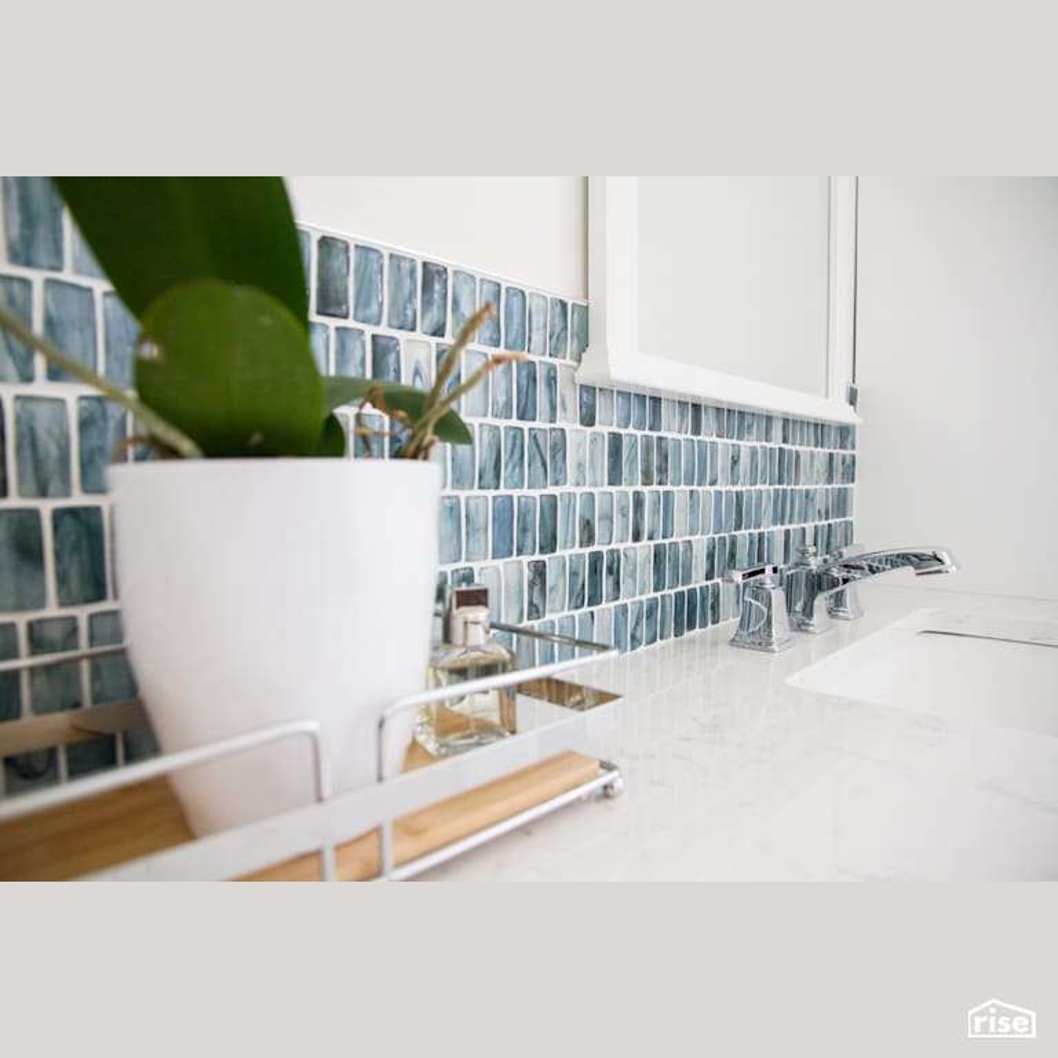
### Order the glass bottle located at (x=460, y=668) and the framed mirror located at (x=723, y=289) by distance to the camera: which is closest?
The glass bottle is closer.

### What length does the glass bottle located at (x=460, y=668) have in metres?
It's about 0.095 meters long.

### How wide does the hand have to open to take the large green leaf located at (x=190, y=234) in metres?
Maybe 0.065 meters.

